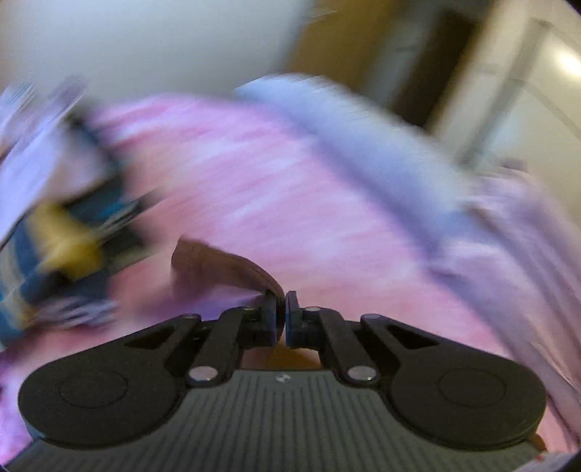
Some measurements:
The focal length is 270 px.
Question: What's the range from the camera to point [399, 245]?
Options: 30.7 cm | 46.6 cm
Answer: 46.6 cm

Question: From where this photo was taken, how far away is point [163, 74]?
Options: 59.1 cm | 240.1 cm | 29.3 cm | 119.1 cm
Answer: 119.1 cm

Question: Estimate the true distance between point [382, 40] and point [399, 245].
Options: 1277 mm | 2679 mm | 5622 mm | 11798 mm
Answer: 2679 mm

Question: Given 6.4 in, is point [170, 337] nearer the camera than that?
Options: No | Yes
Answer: Yes

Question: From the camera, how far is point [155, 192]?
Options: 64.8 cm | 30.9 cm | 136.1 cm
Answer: 30.9 cm

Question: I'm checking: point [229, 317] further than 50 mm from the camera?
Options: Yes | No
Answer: Yes

